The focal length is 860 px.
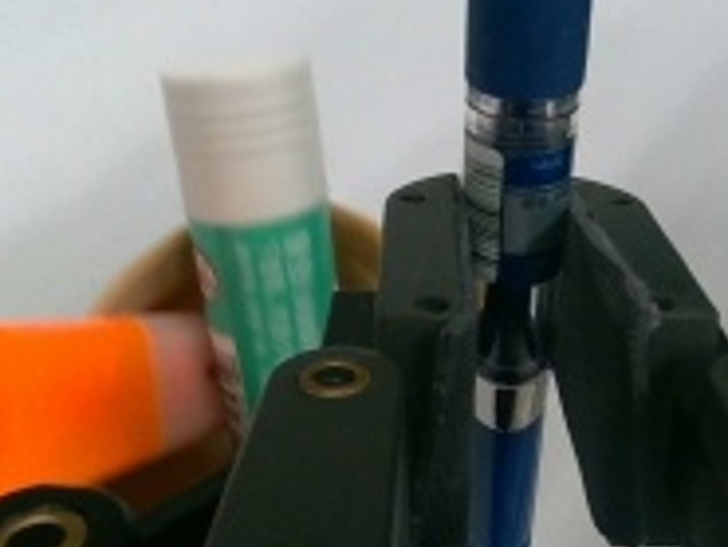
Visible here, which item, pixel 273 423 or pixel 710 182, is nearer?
pixel 273 423

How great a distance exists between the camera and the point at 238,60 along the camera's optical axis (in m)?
0.280

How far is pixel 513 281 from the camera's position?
0.327ft

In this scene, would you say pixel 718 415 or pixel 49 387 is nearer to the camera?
pixel 718 415

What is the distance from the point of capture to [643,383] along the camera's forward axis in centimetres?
7.9

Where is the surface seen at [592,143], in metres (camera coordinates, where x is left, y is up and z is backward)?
(-0.081, 0.046, -0.294)

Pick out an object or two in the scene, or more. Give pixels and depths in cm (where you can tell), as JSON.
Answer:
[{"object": "slim blue plastic pen", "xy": [521, 68]}, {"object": "green-and-white glue stick", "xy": [257, 218], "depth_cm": 14.7}, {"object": "orange marker", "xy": [37, 407], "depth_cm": 11.0}]

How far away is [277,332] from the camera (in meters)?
0.155

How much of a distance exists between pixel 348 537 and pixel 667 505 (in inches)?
1.55

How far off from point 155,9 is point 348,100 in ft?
0.226

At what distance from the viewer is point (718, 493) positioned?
0.239 feet

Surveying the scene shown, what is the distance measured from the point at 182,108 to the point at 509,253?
6.9 cm

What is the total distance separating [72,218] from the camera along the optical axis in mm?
247

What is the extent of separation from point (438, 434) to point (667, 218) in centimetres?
23.0

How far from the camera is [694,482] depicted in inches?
3.02

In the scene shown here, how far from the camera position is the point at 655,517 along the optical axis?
0.271ft

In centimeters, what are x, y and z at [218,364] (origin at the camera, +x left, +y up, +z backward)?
(2.7, -1.7, -16.6)

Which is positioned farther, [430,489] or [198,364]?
[198,364]
